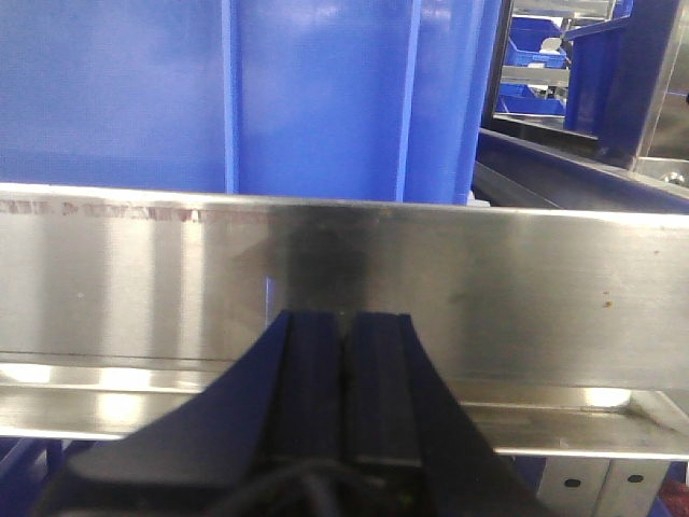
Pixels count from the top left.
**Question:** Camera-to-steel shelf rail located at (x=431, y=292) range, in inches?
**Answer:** 7.7 inches

